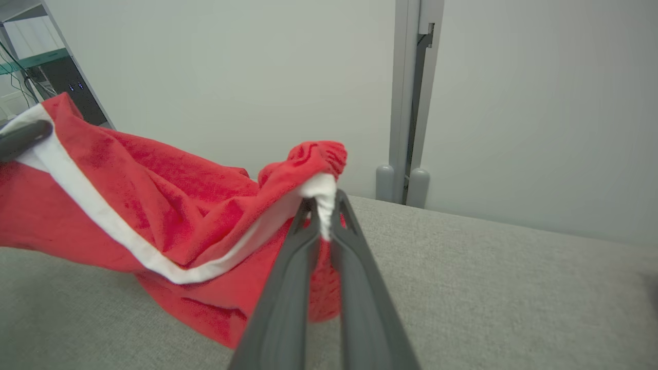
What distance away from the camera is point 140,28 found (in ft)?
1.927

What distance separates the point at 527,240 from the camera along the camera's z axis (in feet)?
0.748

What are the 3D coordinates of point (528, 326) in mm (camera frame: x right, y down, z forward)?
(131, 95, 158)

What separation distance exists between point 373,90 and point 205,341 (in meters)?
0.441

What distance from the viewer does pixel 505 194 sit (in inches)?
19.04

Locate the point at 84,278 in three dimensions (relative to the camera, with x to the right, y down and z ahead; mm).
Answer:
(-218, 88, 216)

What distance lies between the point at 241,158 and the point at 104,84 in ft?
1.724

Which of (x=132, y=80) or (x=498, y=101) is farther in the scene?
(x=132, y=80)

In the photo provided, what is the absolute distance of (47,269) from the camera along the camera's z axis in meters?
0.228

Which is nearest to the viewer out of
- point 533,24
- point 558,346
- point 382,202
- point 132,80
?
point 558,346

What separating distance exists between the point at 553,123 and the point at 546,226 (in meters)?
0.222

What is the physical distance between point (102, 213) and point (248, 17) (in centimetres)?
46.9

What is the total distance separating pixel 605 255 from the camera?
208mm

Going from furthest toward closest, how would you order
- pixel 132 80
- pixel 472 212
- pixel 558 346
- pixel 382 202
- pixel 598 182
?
pixel 132 80
pixel 472 212
pixel 598 182
pixel 382 202
pixel 558 346

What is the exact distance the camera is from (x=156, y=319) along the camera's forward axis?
180 mm

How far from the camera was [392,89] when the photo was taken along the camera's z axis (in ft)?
1.486

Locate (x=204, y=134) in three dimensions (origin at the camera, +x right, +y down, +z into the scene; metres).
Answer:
(-0.352, -0.133, 0.718)

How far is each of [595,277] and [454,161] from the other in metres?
0.325

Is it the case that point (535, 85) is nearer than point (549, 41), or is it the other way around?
point (549, 41)

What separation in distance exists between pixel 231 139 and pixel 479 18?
0.597m

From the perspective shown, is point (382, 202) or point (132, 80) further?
point (132, 80)

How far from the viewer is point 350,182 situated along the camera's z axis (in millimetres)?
606

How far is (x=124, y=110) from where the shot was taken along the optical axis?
80.2cm
